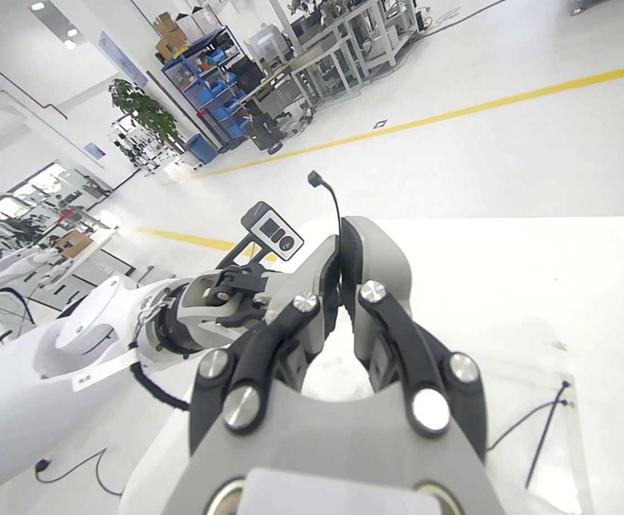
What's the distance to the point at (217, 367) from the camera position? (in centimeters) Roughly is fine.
7
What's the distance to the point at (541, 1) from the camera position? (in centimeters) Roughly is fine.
201
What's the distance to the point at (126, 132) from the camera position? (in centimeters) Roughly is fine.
569
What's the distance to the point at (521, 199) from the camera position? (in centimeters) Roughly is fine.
110
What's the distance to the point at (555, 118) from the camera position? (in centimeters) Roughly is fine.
123
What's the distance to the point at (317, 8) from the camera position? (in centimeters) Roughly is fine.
319
